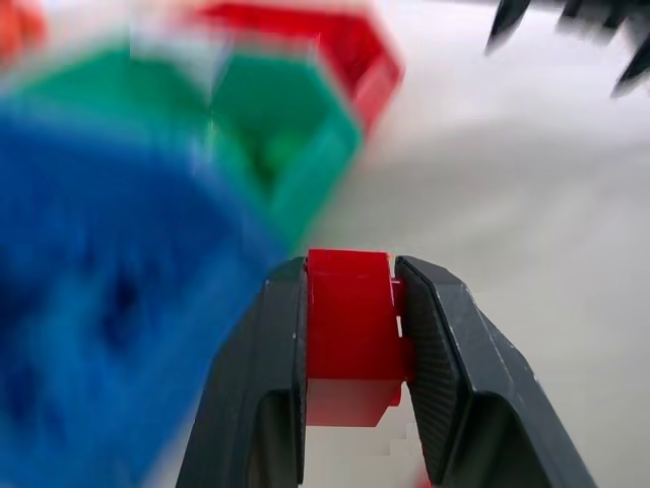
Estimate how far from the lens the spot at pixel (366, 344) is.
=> 8.2 centimeters
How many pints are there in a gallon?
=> 8 pints
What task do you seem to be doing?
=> I seem to be sorting toy blocks into coloured containers.
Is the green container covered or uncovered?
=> The green container is uncovered, with its top open.
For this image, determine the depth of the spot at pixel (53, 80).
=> 23.7 centimeters
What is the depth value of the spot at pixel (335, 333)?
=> 8.4 centimeters
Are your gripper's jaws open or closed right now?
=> They are closed around a red block.
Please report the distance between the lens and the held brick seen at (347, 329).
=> 8.4 centimeters
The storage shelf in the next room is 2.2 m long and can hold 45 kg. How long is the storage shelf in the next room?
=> The storage shelf is 2.2 m long.
